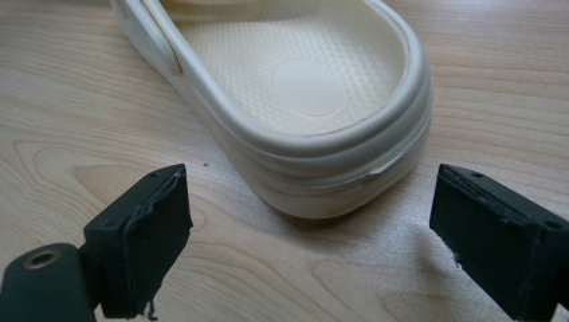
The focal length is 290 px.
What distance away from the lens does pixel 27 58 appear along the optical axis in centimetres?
26.4

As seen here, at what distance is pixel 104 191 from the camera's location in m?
0.165

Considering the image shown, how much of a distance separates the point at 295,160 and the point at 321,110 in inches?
1.36

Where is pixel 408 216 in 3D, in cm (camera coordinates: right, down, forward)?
(5.2, 2.3, 12.1)

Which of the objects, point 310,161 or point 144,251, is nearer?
point 144,251

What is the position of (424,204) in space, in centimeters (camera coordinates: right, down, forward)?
(5.9, 1.8, 12.2)

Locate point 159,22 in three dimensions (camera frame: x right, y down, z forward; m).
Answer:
(-0.051, -0.057, 0.119)

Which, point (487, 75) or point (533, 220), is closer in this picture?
point (533, 220)

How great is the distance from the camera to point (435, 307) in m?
0.104

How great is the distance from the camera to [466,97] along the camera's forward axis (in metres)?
0.142

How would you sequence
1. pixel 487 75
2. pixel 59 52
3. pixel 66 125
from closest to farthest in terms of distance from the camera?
1. pixel 487 75
2. pixel 66 125
3. pixel 59 52

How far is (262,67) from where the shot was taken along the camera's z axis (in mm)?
141

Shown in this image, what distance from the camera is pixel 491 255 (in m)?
0.070

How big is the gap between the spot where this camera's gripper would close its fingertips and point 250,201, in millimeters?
41

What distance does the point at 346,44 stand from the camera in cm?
12.9

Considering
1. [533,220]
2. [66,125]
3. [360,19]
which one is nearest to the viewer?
[533,220]

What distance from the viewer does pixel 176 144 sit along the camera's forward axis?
170mm

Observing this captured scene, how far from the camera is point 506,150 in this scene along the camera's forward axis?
0.125 metres

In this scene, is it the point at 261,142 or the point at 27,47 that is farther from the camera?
the point at 27,47

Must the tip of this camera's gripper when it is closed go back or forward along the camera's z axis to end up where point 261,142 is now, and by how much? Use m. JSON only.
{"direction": "back", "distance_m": 0.019}

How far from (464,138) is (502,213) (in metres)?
0.077

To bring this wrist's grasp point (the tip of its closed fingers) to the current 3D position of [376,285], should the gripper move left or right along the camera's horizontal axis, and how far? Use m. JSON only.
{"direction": "right", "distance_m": 0.027}

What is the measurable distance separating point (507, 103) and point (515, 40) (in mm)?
42

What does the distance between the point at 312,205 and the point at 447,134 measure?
0.076m

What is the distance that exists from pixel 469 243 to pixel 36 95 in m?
0.299

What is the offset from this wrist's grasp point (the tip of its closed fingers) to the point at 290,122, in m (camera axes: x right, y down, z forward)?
(-0.006, -0.022, 0.005)
